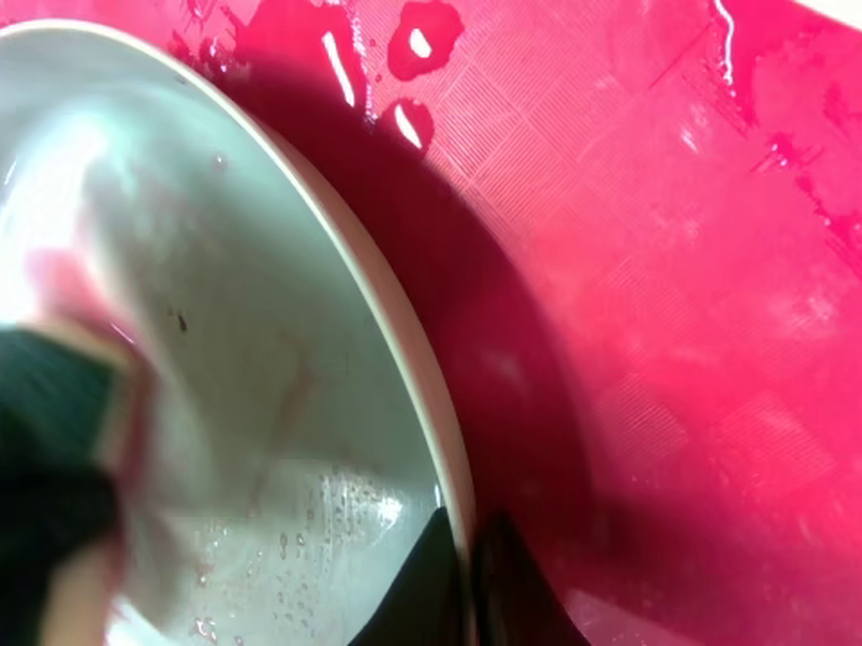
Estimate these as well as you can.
the tray located at (762,359) in-plane TCP correction (centimeters; count right and up as positive) = 3.8, 3.5
the sponge located at (38,422) horizontal offset from tool tip (centimeters; positive means right) = -10.2
forward reach from fingertips to the sponge located at (38,422) (centimeters) = 4.1
